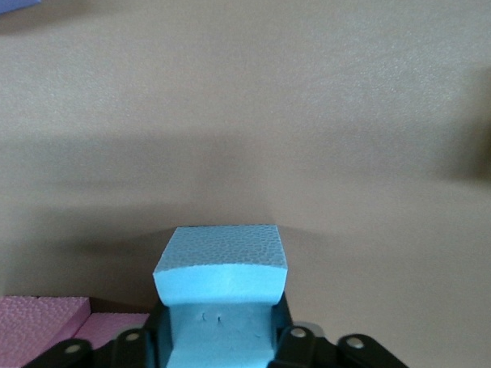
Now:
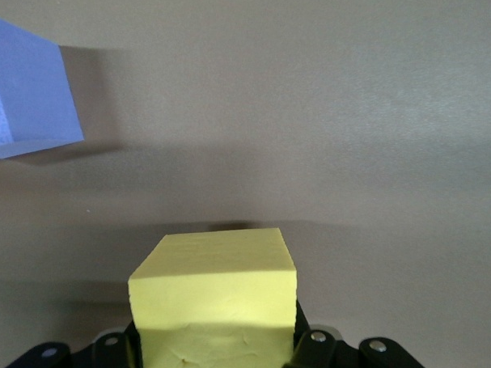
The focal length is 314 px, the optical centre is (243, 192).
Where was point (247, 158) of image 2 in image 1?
[238, 19]
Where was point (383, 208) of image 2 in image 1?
[397, 77]
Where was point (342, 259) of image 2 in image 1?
[350, 141]
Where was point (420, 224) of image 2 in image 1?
[438, 96]
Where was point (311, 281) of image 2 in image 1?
[315, 169]
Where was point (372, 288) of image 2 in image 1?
[383, 175]
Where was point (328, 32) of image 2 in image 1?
out of view
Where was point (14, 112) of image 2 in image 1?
out of view
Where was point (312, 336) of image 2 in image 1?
on the gripper
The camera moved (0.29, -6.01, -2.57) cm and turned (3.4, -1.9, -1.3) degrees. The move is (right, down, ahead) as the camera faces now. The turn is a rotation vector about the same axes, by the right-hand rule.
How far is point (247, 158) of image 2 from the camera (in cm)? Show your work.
Same point in image 1: (238, 19)
Lens distortion: small
With the camera's turn undone = (238, 19) rotated by (-3.4, 1.9, 1.3) degrees = (252, 43)
Shift in y = 43 - 158 = -115 px
Pixels from centre = 43 - 192 = -149 px
Depth = (focal length × move down - pixels from centre × move ahead) / shift = (314 × (-6.01) - (-149) × (-2.57)) / (-115) = (-1887.14 - 382.93) / (-115) = -2270.07 / (-115) = 19.7 cm
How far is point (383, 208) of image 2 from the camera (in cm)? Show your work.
Same point in image 1: (397, 77)
Lens distortion: small
With the camera's turn undone = (397, 77) rotated by (-3.4, 1.9, 1.3) degrees = (409, 100)
Shift in y = 100 - 208 = -108 px
Pixels from centre = 100 - 192 = -92 px
Depth = (focal length × move down - pixels from centre × move ahead) / shift = (314 × (-6.01) - (-92) × (-2.57)) / (-108) = (-1887.14 - 236.44) / (-108) = -2123.58 / (-108) = 19.7 cm
